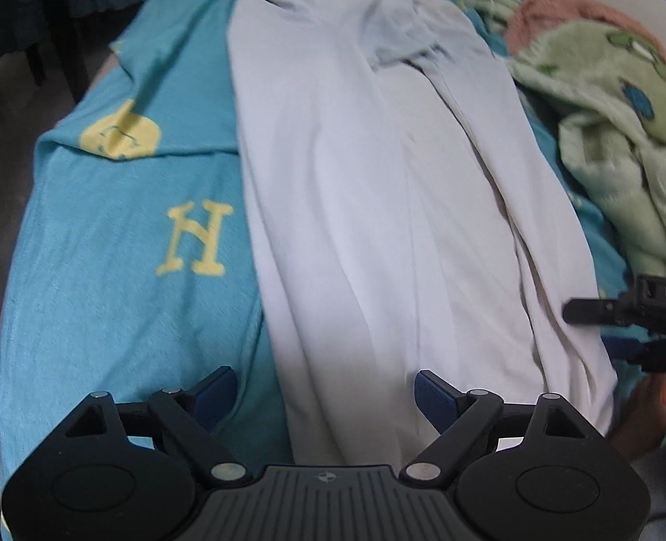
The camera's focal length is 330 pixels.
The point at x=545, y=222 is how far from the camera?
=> 237 mm
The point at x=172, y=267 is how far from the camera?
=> 164 mm
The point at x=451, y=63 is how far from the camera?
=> 304 mm
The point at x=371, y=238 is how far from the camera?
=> 179 mm
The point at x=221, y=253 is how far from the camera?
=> 174 mm
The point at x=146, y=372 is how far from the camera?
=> 142 mm
